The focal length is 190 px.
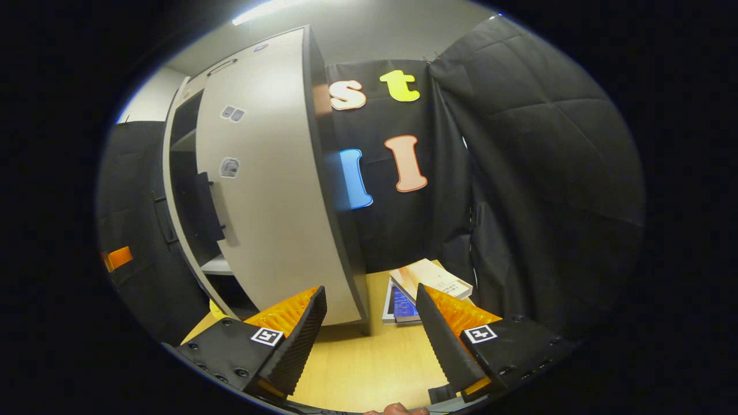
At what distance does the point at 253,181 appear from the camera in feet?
0.876

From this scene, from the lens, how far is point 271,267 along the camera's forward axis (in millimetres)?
311

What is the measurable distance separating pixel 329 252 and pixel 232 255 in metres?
0.212

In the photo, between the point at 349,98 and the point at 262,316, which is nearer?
the point at 262,316

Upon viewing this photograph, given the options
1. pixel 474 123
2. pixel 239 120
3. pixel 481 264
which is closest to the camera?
pixel 239 120

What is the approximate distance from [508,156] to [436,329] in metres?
0.752

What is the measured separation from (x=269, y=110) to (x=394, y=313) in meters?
0.635

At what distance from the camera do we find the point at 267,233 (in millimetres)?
294

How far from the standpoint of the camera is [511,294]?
0.582 meters

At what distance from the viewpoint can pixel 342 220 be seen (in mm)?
360

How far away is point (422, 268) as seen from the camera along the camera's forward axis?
60.3 centimetres

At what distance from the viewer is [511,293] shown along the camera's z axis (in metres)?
0.585

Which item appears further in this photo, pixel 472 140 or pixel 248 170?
pixel 472 140

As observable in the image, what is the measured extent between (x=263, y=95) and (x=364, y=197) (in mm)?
582

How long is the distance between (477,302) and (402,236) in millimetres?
655

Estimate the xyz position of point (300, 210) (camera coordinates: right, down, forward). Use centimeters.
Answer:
(-11.8, -0.4, 29.7)

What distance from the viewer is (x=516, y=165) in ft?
1.666

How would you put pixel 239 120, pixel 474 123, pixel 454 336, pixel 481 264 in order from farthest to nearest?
pixel 481 264
pixel 474 123
pixel 239 120
pixel 454 336

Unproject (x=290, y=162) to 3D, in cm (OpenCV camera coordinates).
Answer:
(-13.0, -9.3, 27.5)

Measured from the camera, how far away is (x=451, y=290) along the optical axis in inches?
17.58

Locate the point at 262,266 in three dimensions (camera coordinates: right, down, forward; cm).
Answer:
(-21.3, 12.4, 30.7)

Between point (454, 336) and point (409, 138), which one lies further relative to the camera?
point (409, 138)

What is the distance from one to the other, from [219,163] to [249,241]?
7.09 inches
